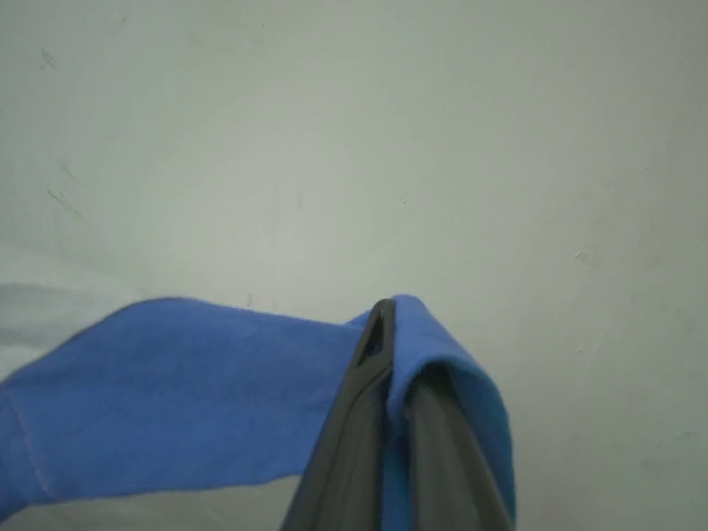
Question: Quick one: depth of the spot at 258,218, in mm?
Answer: 232

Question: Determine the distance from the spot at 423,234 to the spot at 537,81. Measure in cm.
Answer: 9.7

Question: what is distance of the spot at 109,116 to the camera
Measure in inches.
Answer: 9.5

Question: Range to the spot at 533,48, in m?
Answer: 0.167

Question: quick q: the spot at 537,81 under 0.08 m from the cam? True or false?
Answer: false

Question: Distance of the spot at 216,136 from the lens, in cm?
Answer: 22.5

